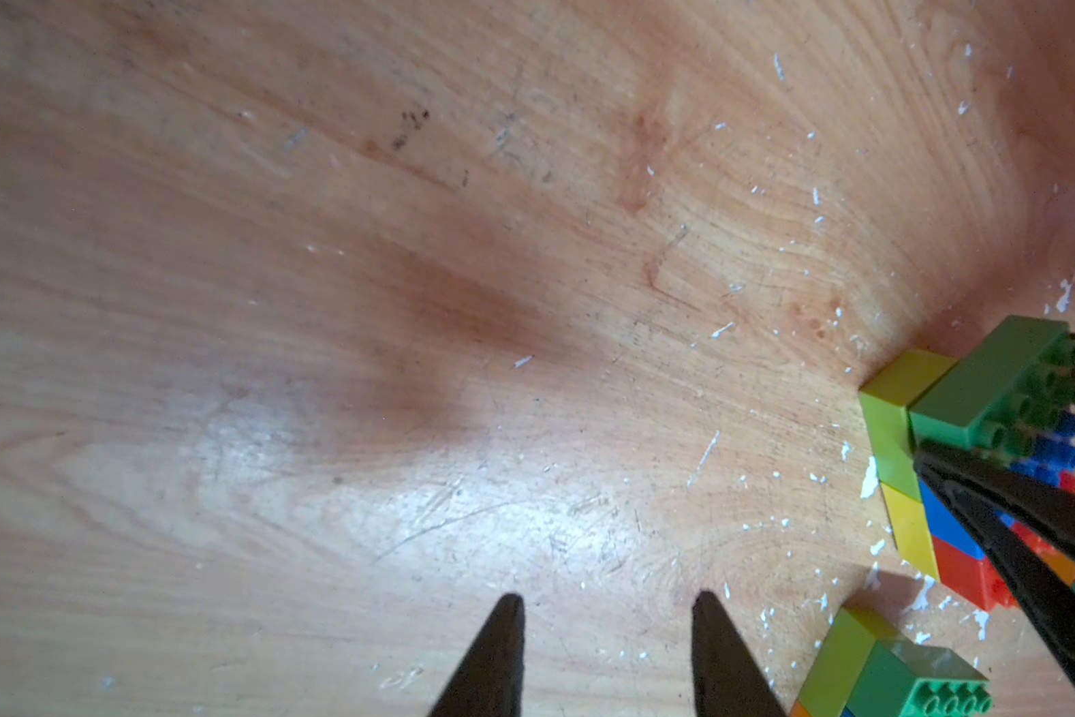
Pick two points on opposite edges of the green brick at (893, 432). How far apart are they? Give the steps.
Real size ~ 5.5 cm
Opposite edges: (881, 480), (914, 349)
Size in the image = sqrt((914 - 881)**2 + (480 - 349)**2) = 135 px
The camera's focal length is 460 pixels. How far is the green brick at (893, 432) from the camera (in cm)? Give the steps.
Depth = focal length * real size / size in the image = 460 * 5.5 / 135 = 18.7 cm
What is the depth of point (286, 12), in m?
0.09
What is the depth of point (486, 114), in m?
0.11
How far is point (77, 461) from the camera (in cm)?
9.5
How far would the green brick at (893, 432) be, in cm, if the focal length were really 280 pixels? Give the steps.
Depth = focal length * real size / size in the image = 280 * 5.5 / 135 = 11.4 cm
